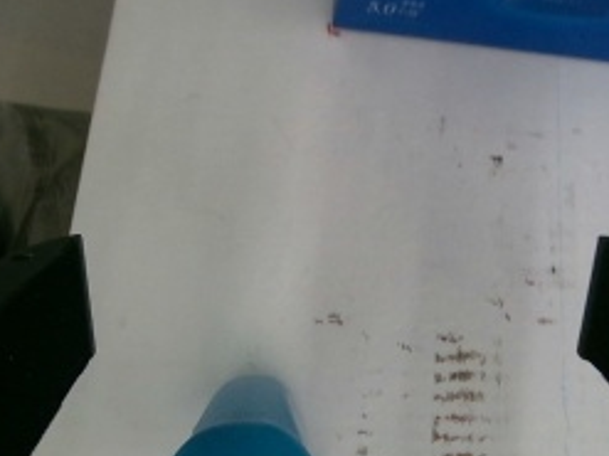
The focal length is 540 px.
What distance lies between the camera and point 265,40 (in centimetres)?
34.8

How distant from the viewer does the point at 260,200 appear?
32.6 cm

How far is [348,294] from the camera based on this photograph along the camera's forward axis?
31.8 centimetres

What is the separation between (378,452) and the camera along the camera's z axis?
11.87 inches

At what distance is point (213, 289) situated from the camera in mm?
314

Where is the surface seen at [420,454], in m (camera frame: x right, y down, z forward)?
(0.065, 0.128, 0.303)

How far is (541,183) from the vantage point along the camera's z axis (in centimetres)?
34.0

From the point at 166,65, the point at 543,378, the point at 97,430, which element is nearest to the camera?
the point at 97,430

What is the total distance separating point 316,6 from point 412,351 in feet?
0.754

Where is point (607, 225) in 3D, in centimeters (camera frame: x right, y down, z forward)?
(18.8, -0.1, 33.8)

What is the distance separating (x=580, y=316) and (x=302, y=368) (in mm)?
169

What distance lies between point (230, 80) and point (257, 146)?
0.048 metres

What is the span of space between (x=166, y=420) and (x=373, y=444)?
0.385ft

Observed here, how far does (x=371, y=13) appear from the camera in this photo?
332 millimetres

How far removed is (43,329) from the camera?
78 mm

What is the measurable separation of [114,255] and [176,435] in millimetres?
109

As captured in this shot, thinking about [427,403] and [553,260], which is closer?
[427,403]

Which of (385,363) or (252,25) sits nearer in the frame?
(385,363)

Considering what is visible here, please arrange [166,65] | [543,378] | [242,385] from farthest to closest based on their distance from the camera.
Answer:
[166,65]
[543,378]
[242,385]

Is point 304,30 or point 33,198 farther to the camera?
point 33,198

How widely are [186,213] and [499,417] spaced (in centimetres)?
21.8

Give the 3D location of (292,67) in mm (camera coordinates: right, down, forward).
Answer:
(-8, -103, 345)

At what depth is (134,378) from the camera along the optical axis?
300 mm
